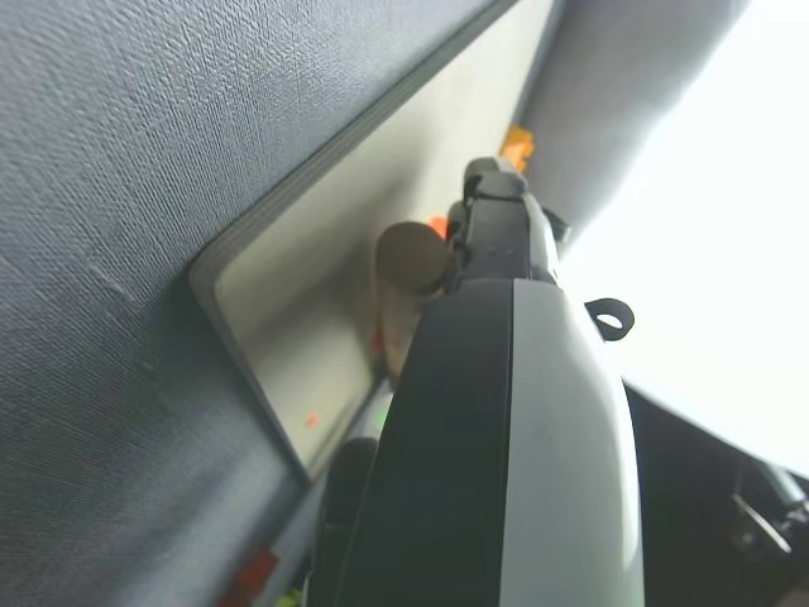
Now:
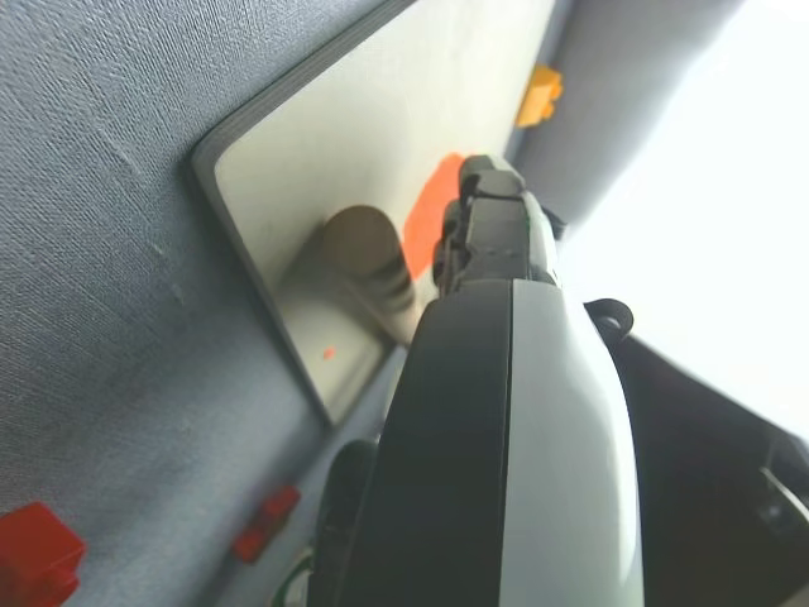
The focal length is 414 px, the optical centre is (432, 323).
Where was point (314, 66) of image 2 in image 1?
[314, 168]
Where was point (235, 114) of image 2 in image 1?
[235, 225]
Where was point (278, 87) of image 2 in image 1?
[279, 193]
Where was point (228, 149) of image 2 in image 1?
[228, 265]
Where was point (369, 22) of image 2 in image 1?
[368, 119]
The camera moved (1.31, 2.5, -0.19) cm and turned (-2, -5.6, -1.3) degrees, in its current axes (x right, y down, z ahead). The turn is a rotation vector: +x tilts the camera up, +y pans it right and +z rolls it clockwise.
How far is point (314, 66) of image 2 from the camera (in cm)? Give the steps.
In image 1: (314, 168)
Lens distortion: small
Corrected for the turn = (314, 168) rotated by (2, 5.6, 1.3) degrees = (359, 153)
Parallax in y = 153 − 66 = 87 px
Pixels from centre = 153 − 323 = -170 px
Depth = (focal length × move down − pixels from centre × move ahead) / parallax = (414 × 2.5 − (-170) × (-0.19)) / 87 = (1035 − 32.3) / 87 = 1002.7 / 87 = 11.5 cm
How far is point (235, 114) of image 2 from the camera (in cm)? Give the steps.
In image 1: (235, 225)
Lens distortion: small
Corrected for the turn = (235, 225) rotated by (2, 5.6, 1.3) degrees = (283, 210)
Parallax in y = 210 − 114 = 96 px
Pixels from centre = 210 − 323 = -113 px
Depth = (focal length × move down − pixels from centre × move ahead) / parallax = (414 × 2.5 − (-113) × (-0.19)) / 96 = (1035 − 21.47) / 96 = 1013.53 / 96 = 10.6 cm
